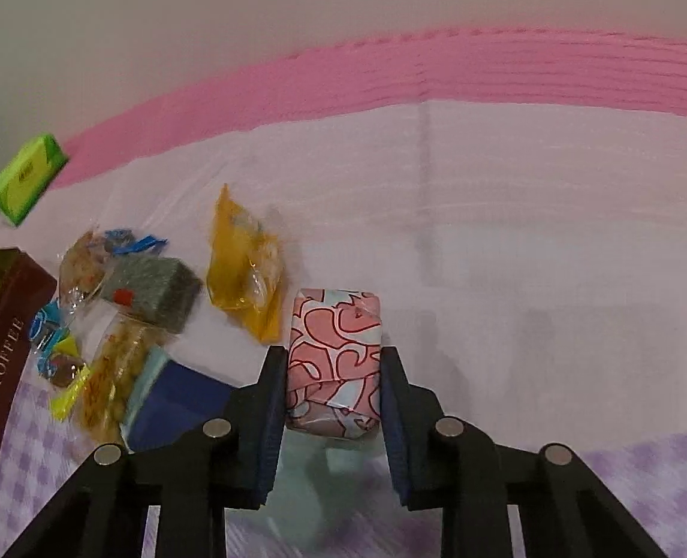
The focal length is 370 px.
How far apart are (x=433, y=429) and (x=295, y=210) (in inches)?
6.72

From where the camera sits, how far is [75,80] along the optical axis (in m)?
0.391

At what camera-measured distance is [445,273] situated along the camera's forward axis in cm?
17.1

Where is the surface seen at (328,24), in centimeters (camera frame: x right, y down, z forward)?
(-1.5, -28.1, 33.9)

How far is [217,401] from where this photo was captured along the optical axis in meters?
0.147

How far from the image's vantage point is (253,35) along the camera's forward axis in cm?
35.5

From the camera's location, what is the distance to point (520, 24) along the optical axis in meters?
0.298

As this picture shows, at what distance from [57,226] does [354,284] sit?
35.4 centimetres

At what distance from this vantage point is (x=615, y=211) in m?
0.163

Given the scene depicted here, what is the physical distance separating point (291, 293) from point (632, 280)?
17.5 cm

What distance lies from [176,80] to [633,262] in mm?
521

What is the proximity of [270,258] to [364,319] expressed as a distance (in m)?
0.075

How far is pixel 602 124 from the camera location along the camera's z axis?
20.1 centimetres

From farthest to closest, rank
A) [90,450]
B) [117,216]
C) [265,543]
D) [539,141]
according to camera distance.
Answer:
[117,216], [539,141], [90,450], [265,543]

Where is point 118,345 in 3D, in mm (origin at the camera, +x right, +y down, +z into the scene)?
(-123, 38, 175)

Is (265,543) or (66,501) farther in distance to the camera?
(265,543)

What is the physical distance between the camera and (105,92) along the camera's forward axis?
0.416 m

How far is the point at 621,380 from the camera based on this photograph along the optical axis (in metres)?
0.120

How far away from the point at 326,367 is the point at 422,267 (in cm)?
8.8

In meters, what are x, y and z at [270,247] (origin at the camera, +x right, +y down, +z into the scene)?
(-0.037, -0.016, 0.182)

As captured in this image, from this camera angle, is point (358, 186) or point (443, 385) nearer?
point (443, 385)

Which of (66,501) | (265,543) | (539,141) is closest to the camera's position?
(66,501)

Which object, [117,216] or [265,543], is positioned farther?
[117,216]
